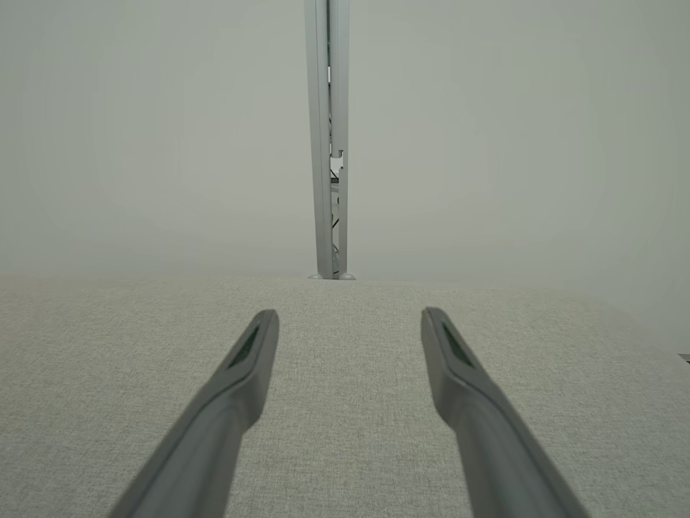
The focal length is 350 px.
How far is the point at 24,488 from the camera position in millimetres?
201

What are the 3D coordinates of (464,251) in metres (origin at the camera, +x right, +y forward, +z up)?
(0.254, 0.757, 0.015)

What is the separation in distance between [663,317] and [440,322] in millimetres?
977

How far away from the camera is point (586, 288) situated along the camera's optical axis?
2.498 ft

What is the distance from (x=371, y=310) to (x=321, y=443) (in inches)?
7.40

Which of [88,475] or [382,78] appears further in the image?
[382,78]

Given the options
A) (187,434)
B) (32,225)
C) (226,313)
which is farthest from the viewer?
(32,225)

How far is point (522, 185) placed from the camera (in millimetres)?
696

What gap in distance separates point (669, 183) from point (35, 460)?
3.187ft

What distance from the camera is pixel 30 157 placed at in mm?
734

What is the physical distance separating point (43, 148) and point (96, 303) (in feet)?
1.728

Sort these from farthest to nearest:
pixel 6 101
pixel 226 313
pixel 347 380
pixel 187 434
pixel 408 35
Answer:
pixel 6 101 > pixel 408 35 > pixel 226 313 > pixel 347 380 > pixel 187 434

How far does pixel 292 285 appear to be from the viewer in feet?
1.532

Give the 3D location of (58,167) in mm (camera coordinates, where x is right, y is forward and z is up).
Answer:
(-597, 739, 191)

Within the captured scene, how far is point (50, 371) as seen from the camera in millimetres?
294

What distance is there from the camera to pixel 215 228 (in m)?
0.769

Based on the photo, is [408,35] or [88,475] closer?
[88,475]

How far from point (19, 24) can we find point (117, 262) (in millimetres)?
472

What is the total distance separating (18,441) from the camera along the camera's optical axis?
0.231 meters

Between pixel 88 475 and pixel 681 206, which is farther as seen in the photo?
pixel 681 206

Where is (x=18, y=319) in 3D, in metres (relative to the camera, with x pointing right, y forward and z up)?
(-0.362, 0.377, -0.067)

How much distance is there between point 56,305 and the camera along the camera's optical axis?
0.410 metres

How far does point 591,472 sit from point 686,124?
0.707 meters
